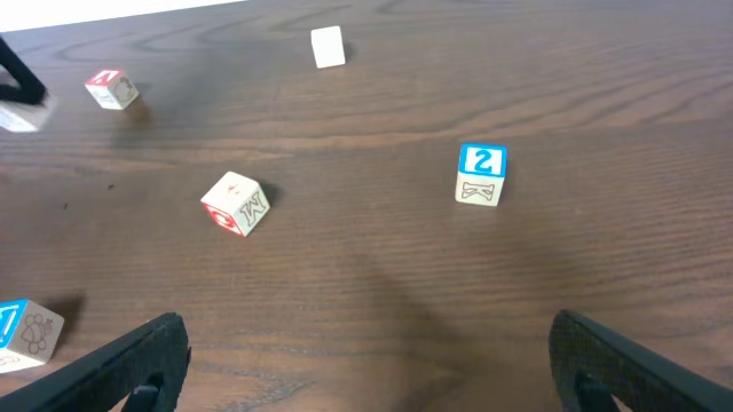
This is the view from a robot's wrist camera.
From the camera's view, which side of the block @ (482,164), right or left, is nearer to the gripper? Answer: left
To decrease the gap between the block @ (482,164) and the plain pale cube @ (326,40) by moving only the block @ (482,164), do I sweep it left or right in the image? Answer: left
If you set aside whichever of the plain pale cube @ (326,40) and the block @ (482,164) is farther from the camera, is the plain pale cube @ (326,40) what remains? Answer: no
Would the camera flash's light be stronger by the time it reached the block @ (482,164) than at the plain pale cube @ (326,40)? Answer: yes
